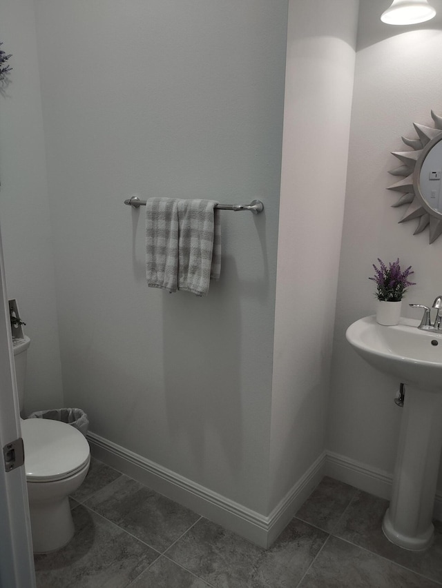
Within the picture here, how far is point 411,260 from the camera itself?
1.91 m

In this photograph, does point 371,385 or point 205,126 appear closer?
point 205,126

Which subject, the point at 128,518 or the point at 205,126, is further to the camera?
the point at 128,518

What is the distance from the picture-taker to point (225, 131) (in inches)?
63.8

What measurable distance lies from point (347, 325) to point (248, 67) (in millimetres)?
1181

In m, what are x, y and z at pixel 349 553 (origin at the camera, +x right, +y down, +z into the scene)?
(0.50, 1.02, 1.81)

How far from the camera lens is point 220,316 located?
1771 mm

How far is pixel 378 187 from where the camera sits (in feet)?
6.35

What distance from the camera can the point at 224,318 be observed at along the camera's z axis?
1.76 meters

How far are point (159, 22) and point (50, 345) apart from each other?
1.62 metres

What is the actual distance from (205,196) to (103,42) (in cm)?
81

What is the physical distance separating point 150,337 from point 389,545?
130 cm

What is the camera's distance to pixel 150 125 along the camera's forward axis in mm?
1811

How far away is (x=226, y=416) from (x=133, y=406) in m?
0.56

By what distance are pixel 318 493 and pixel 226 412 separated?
0.72 m

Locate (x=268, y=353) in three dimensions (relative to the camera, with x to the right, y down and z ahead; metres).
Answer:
(0.17, 0.22, 1.67)

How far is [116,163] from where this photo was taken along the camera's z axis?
196cm

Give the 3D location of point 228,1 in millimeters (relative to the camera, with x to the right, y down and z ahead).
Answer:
(26, -967, 1523)

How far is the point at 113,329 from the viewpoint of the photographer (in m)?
2.18

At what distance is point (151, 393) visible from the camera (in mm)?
2092
